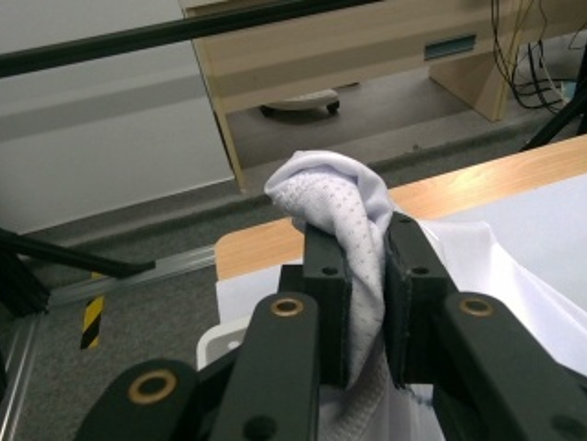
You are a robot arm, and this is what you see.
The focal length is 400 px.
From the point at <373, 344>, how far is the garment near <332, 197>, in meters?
0.035 m
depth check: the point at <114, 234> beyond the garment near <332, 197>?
Yes
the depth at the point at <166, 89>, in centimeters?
127.4 cm
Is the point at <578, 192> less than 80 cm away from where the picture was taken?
Yes
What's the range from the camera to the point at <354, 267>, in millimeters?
89 mm
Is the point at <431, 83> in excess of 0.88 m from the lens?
Yes
